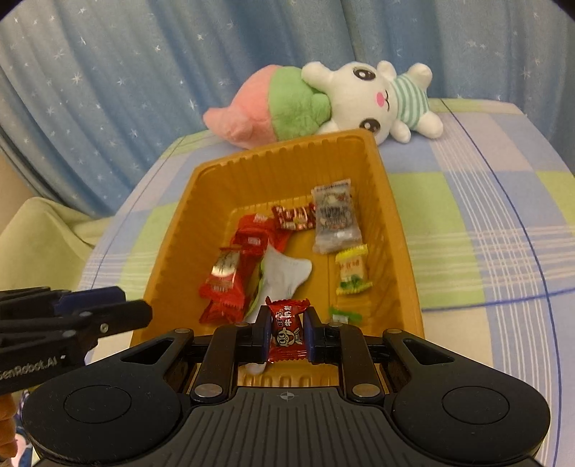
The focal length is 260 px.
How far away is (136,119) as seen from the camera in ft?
2.06

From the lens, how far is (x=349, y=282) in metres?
0.22

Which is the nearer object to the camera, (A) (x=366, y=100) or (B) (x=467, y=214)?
(B) (x=467, y=214)

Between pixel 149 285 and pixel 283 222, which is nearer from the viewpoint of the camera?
pixel 149 285

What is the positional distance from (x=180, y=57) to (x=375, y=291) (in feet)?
2.06

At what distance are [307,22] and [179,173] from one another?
14.68 inches

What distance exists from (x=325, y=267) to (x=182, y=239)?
0.476ft

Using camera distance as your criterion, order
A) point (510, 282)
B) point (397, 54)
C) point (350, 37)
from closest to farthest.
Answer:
point (510, 282), point (350, 37), point (397, 54)

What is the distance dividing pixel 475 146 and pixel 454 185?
102 mm

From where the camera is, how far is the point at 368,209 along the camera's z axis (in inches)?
9.20

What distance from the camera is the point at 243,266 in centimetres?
24.9

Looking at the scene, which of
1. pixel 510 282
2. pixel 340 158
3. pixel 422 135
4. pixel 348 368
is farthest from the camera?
pixel 422 135

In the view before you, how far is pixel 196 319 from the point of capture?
9.69 inches

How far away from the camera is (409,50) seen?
0.41 metres

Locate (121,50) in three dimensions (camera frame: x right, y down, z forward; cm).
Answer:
(-41.3, -49.6, 43.8)

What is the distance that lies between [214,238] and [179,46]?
19.68 inches

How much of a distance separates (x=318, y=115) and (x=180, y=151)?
36.3 centimetres

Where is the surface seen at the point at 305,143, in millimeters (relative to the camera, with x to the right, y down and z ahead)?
(20, -113, 275)

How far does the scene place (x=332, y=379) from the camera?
188 mm

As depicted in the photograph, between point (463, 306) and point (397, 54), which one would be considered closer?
point (463, 306)

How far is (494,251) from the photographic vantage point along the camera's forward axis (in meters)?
0.20

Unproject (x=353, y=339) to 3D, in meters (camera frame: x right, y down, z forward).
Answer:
(0.022, 0.030, 0.084)

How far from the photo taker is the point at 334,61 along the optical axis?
0.41 meters
